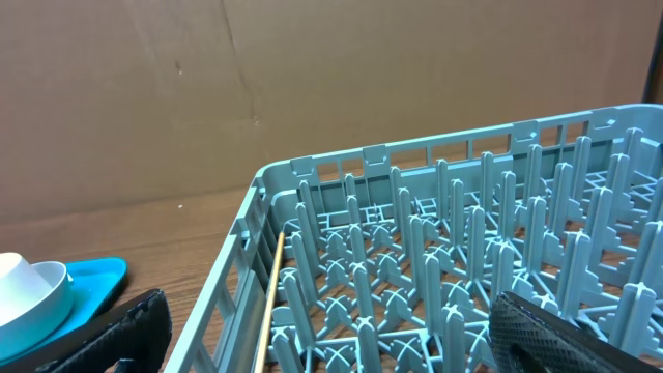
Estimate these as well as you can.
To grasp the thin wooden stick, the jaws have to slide left.
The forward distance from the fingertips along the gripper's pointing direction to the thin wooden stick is 14.3 cm.
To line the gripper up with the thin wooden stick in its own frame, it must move 16.7 cm down.
